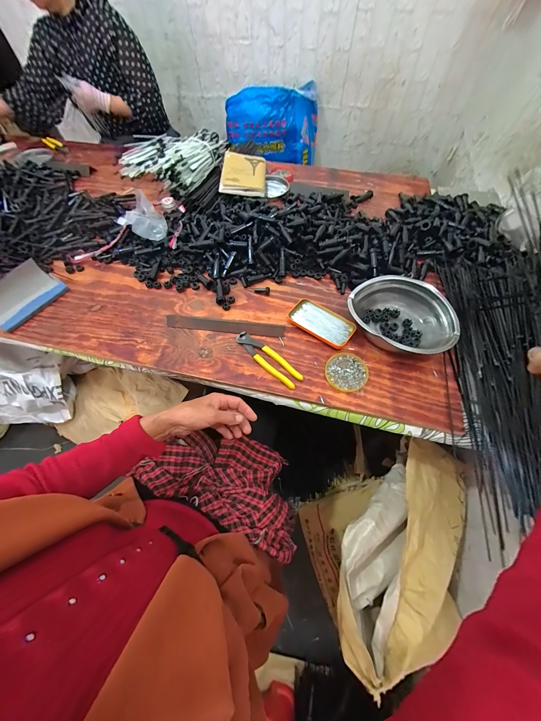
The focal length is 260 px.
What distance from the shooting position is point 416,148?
4.916ft

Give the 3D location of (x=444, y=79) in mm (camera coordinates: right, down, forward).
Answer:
(847, -1367, 1245)

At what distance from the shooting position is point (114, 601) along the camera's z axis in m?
0.190

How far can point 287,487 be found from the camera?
1104 millimetres

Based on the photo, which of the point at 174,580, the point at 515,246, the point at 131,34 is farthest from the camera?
the point at 131,34

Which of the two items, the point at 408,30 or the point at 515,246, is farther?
the point at 408,30

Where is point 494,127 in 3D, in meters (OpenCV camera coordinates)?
(0.877, -0.912, 1.002)

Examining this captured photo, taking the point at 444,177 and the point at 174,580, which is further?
the point at 444,177

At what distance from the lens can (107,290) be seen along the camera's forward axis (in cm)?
66.5

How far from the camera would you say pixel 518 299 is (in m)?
0.570

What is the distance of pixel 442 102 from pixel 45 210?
73.35 inches

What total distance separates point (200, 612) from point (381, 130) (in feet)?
6.826

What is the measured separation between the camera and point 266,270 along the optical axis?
65.6cm

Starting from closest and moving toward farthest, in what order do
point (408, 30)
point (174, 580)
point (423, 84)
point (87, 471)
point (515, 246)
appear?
point (174, 580)
point (87, 471)
point (515, 246)
point (408, 30)
point (423, 84)

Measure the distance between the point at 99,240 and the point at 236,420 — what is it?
27.97 inches

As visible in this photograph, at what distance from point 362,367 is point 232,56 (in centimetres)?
184.1

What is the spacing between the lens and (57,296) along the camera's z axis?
0.645 meters

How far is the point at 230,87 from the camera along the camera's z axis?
58.31 inches

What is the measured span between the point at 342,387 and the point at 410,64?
5.593 ft

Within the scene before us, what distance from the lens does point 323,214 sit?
0.732 metres

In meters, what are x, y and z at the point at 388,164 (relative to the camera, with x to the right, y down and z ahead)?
(0.739, -1.228, 1.597)

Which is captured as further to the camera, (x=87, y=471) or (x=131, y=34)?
(x=131, y=34)

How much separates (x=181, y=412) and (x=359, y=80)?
180.5cm
